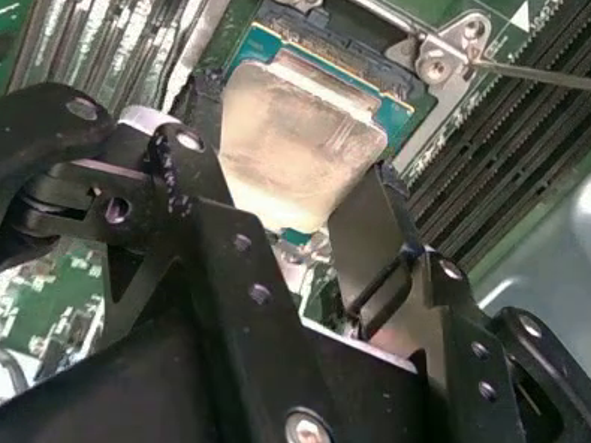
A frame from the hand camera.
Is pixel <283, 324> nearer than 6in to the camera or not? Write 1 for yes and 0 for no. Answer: 1
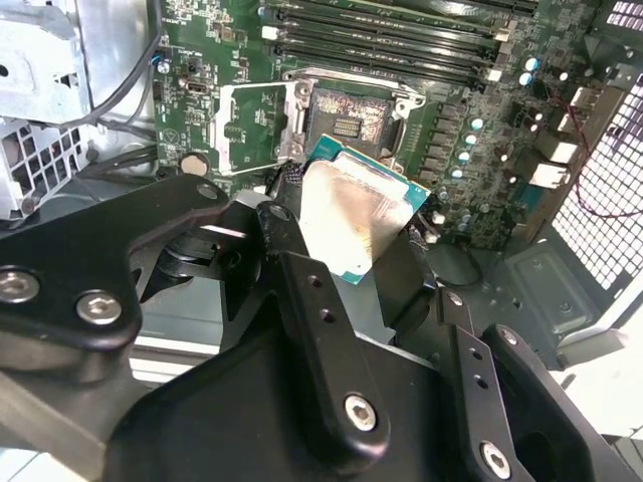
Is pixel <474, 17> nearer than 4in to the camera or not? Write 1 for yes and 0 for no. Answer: 0
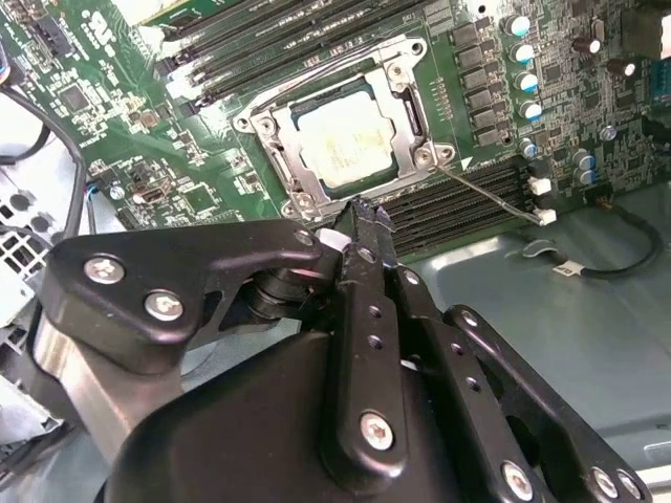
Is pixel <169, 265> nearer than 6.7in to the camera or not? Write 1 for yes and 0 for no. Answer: 1
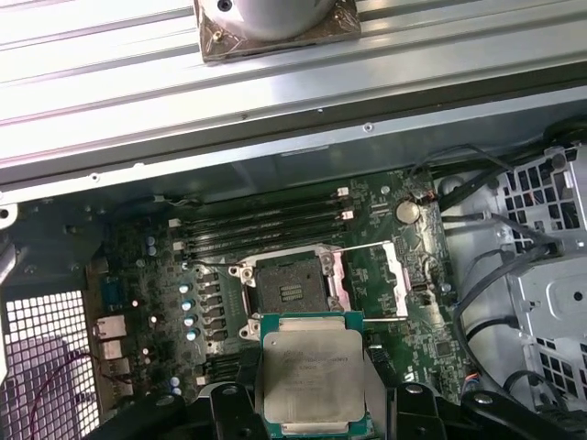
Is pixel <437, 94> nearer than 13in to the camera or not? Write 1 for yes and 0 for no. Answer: 1
